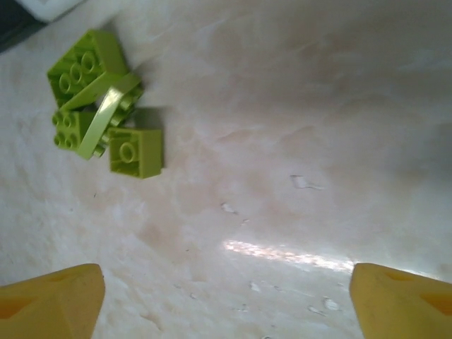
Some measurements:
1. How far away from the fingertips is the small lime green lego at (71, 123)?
180 mm
